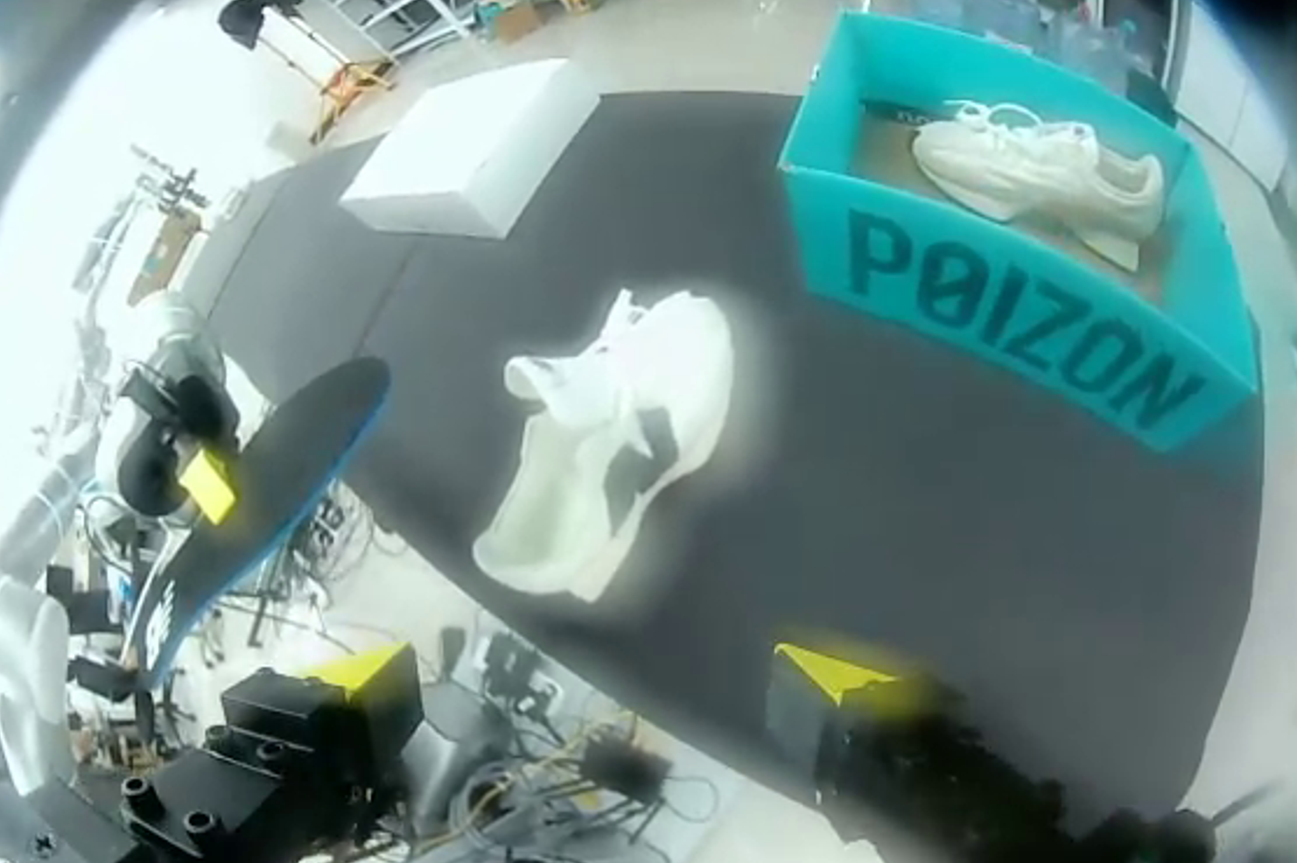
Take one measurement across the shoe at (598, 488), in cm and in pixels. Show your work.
Physical size ≈ 25.0 cm
Endpoints: (580, 597), (631, 300)
Size in pixels = √((631 − 580)² + (597 − 300)²) = 301 px
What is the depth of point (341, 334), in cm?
73.0
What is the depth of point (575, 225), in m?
0.543
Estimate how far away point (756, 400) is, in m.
0.405
